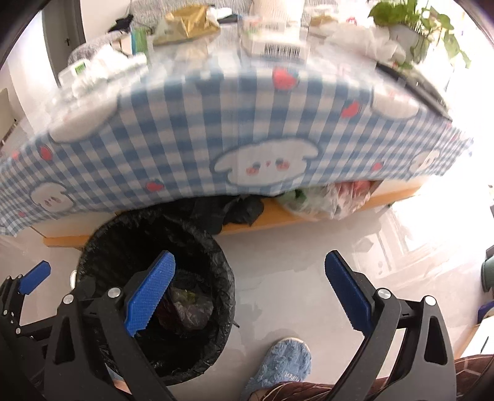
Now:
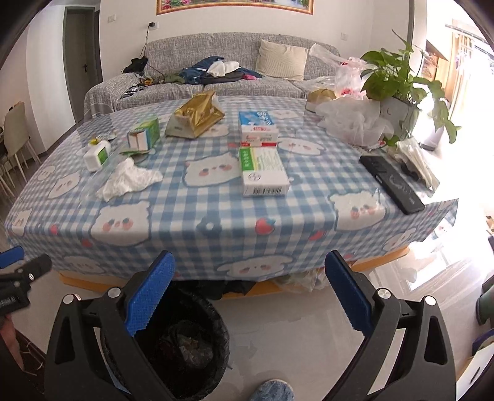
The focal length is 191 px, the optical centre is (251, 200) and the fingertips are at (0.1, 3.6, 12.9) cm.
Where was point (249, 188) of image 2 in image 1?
[258, 44]
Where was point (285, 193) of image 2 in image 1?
[305, 59]
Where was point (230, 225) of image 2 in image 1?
[236, 72]
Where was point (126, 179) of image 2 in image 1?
[100, 65]
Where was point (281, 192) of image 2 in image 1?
[300, 56]
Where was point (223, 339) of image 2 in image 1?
[225, 281]
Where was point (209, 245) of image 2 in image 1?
[204, 109]
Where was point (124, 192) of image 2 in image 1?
[97, 79]
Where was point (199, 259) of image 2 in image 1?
[188, 145]
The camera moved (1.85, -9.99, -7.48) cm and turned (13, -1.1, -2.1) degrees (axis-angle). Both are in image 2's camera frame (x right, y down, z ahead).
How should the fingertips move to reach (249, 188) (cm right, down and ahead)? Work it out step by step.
Match in image 1: (258, 44)
Lens distortion: too large to triangulate
Depth by eye: about 24.4 cm
Right of the camera = (x - centre x) * depth / focal length = (249 - 251) * 24.4 / 191 = -0.3 cm
Down from the camera = (y - centre y) * depth / focal length = (188 - 200) * 24.4 / 191 = -1.5 cm
From the fingertips = (right, down, depth) - fingertips = (-0.3, -1.5, 24.4) - (0.1, 3.6, 12.9) = (-0.4, -5.1, 11.5) cm
Would closing now pinch that exact spot? no
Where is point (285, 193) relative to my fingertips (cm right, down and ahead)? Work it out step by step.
Match in image 1: (305, 59)
Lens distortion: too large to triangulate
Depth by eye: about 25.9 cm
Right of the camera = (x - centre x) * depth / focal length = (285 - 251) * 25.9 / 191 = 4.6 cm
Down from the camera = (y - centre y) * depth / focal length = (193 - 200) * 25.9 / 191 = -0.9 cm
From the fingertips = (right, down, depth) - fingertips = (4.6, -0.9, 25.9) - (0.1, 3.6, 12.9) = (4.5, -4.5, 13.0) cm
Would closing now pinch that exact spot? no
